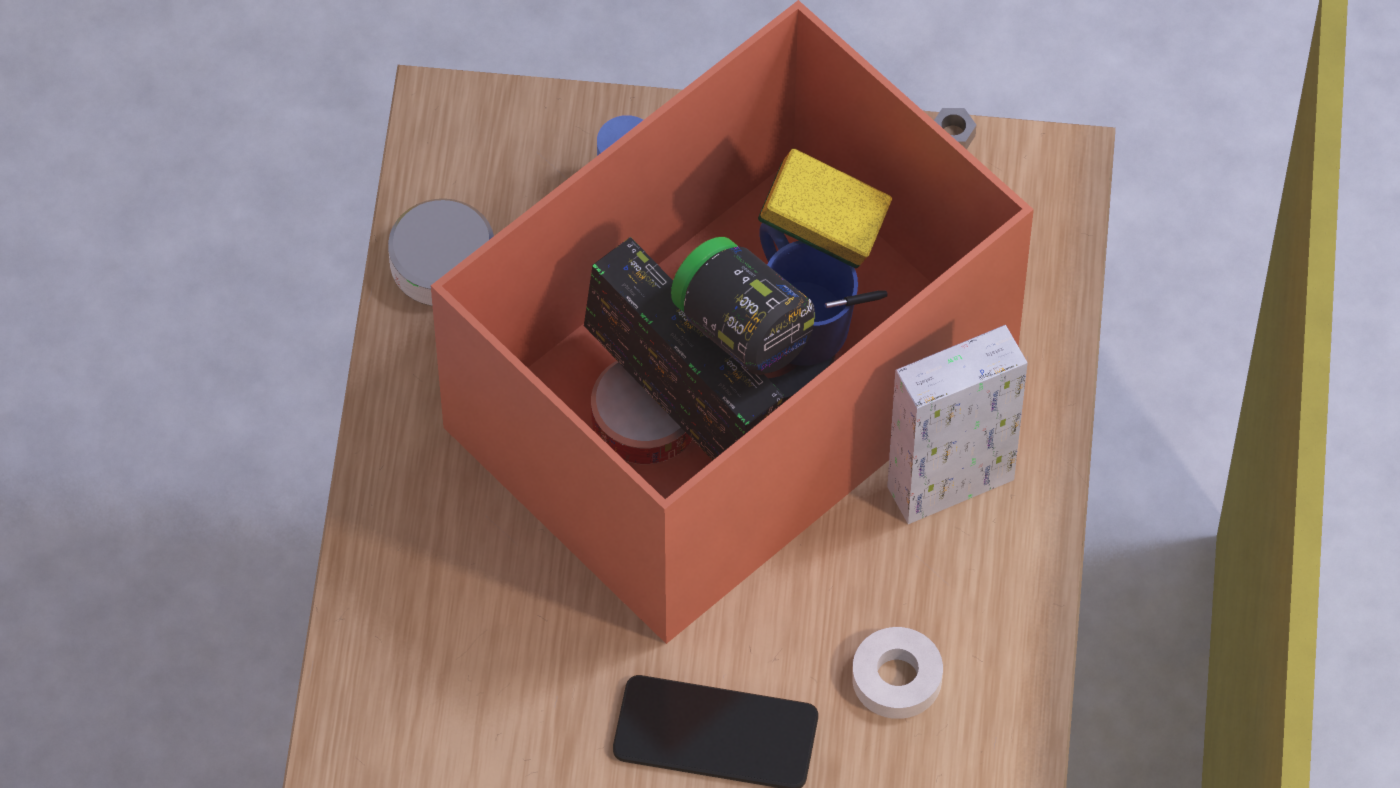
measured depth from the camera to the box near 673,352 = 3.86 meters
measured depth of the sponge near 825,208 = 3.91 meters
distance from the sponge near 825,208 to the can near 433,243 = 0.33 meters
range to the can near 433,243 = 4.02 meters
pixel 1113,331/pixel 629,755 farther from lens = pixel 1113,331
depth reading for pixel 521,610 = 3.90 meters
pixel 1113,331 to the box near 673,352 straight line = 1.07 meters
